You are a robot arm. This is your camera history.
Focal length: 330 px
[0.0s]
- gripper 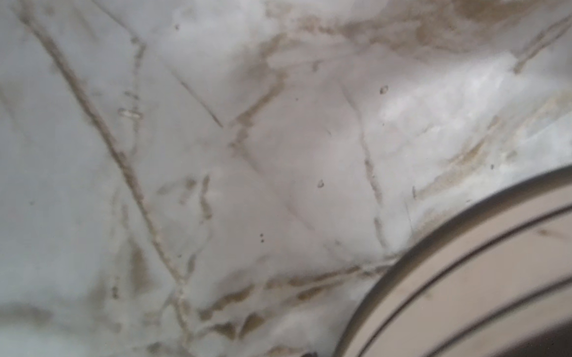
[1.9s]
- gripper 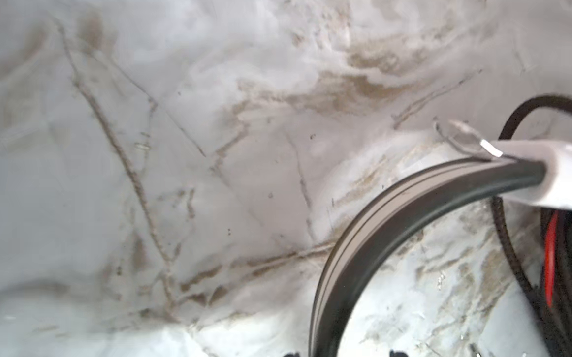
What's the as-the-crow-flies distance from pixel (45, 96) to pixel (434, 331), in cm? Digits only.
17.9
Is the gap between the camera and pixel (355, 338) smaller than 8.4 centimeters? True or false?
false
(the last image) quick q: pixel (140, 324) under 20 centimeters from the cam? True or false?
true
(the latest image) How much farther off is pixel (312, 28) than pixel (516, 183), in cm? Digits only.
6.7
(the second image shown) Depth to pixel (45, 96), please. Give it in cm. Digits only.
13.9
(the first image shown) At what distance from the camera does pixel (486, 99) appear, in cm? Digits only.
8.4
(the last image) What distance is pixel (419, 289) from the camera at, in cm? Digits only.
14.1
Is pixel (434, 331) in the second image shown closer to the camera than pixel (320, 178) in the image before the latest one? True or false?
false
